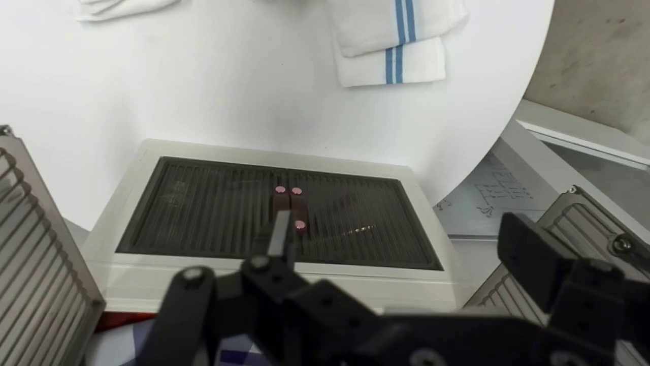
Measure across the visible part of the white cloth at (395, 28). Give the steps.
Real span ~ 16.2 cm
Endpoints: (333, 28), (451, 28)
Span in pixels = 451 - 333 = 118 px
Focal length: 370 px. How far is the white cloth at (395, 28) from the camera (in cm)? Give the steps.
Depth = focal length * real span / span in pixels = 370 * 16.2 / 118 = 50.8 cm
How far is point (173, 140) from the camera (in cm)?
60.4
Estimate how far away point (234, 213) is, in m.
0.490
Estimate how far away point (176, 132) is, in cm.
59.8
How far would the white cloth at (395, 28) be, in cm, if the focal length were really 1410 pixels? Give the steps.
Depth = focal length * real span / span in pixels = 1410 * 16.2 / 118 = 193.6 cm
